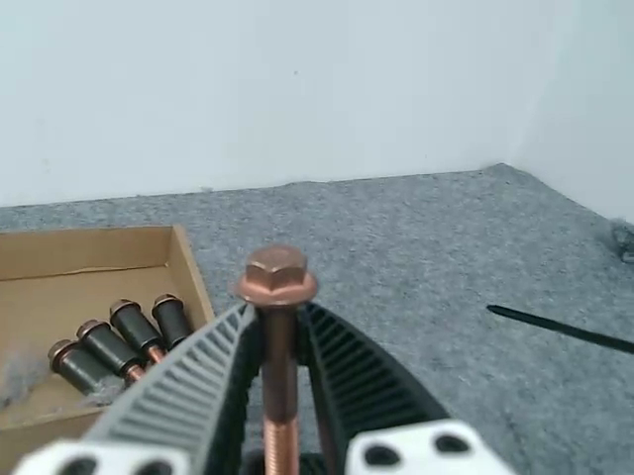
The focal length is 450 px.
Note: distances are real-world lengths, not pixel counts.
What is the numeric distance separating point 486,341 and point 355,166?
326 mm

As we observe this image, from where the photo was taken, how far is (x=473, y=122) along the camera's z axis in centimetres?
69.3

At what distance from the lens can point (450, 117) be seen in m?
0.67

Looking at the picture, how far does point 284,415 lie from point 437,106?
593mm

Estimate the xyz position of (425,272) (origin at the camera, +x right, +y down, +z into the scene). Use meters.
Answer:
(0.113, 0.031, 0.462)

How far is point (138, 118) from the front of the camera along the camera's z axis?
462 millimetres

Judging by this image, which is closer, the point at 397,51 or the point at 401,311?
the point at 401,311

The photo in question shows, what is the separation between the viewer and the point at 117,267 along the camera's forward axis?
0.39m

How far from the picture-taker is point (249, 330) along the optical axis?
11.1 cm

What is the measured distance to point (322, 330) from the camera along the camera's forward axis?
0.11 m

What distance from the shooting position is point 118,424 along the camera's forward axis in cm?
8.0

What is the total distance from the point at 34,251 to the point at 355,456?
1.204ft

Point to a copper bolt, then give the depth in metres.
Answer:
(278, 341), 0.120 metres

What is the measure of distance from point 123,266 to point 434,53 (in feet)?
1.52

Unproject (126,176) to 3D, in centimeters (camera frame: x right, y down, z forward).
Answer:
(-20.9, -7.2, 49.3)

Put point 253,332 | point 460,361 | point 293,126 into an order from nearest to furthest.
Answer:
point 253,332 < point 460,361 < point 293,126

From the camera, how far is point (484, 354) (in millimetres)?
377

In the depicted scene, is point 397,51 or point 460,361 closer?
point 460,361
